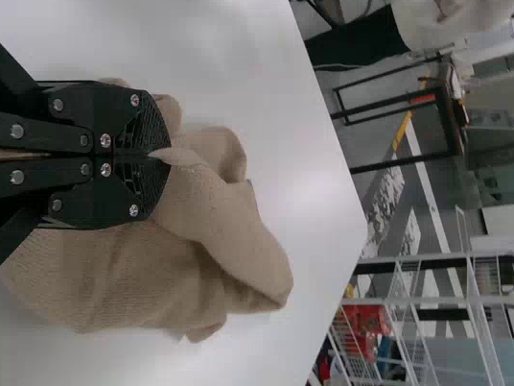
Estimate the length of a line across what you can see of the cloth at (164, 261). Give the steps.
Real span ≈ 22.5 cm
Edges: (102, 329), (245, 173)
Apparent span = √((245 − 102)² + (329 − 173)²) = 212 px
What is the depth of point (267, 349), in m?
0.47
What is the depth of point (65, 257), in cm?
27.8
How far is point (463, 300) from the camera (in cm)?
118.3
